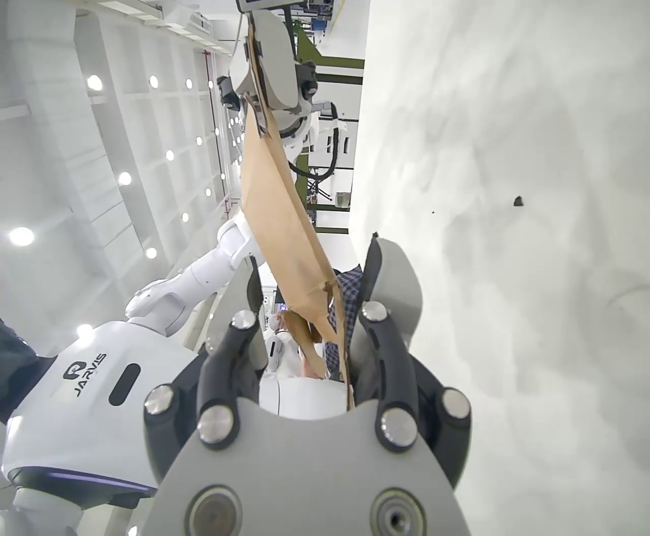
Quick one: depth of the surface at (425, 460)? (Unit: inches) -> 2.0 inches
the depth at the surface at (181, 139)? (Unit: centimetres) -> 512.1 centimetres
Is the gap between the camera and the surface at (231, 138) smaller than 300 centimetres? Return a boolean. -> false
